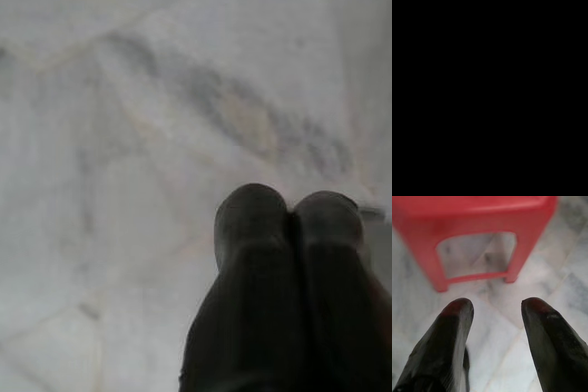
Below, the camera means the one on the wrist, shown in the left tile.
### Measure the straight-line distance from the point at <184, 78> to the point at <118, 368>. In mm, please. Format: JSON
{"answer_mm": 417}

### I'd like the distance from the camera to the point at <330, 180>. In mm, please. Format: JSON
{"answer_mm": 611}

### At what distance from the camera does the point at <180, 198> appear (mm)? Format: JSON
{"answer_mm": 639}

### Let me know how far beyond the point at <222, 253> the point at <118, 368> sits along the viewing direction. In mm, please. Format: JSON
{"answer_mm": 578}

